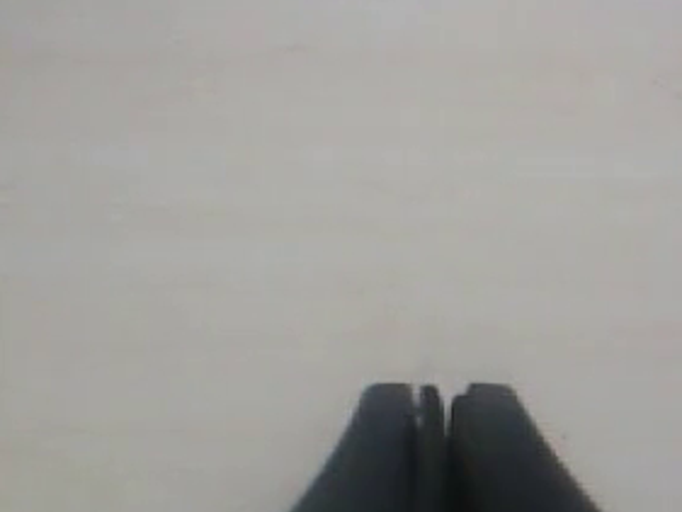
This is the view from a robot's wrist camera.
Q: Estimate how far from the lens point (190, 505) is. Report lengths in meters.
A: The camera is 0.352 m from point (190, 505).
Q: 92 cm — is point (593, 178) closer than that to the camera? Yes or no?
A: yes
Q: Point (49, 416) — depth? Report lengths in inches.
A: It's 15.1 in away.
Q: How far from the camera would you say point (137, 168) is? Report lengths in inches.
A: Approximately 19.5 in.
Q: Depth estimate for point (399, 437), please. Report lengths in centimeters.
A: 10.4 cm from the camera.
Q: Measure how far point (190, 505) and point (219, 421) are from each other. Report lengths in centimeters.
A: roughly 3.4 cm
